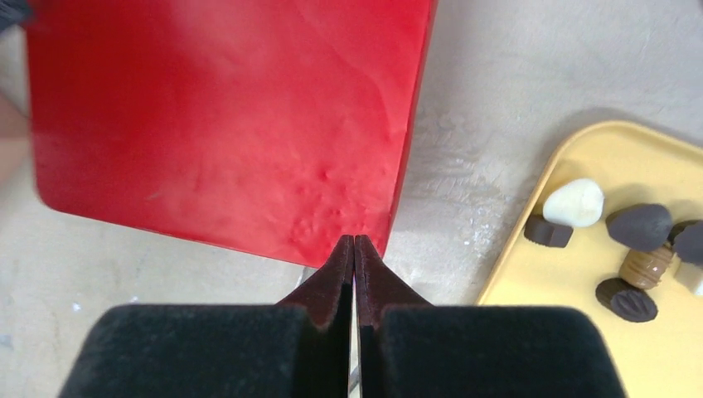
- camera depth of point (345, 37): 16.3 centimeters.
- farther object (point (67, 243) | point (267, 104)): Point (67, 243).
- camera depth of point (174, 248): 27.5 centimeters.
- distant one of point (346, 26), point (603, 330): Point (603, 330).
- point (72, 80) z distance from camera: 18.2 centimeters.
